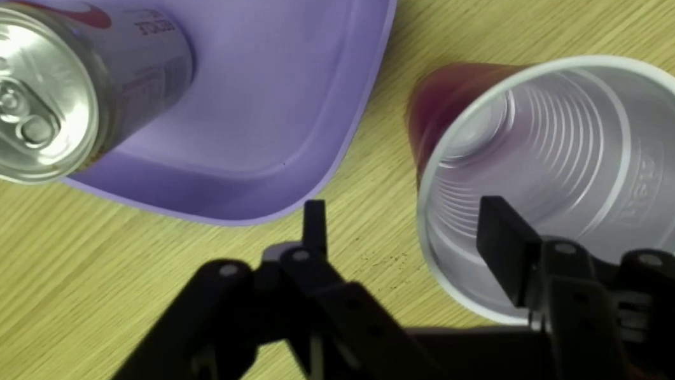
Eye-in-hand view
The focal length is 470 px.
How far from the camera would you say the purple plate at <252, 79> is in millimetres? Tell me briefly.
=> Roughly 242 millimeters.
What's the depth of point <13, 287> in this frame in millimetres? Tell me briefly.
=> It's roughly 288 millimeters from the lens.
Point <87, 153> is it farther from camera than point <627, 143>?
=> No.
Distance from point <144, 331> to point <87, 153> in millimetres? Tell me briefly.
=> Looks like 198 millimeters.
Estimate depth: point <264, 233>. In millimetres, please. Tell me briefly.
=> Point <264, 233> sits about 281 millimeters away.
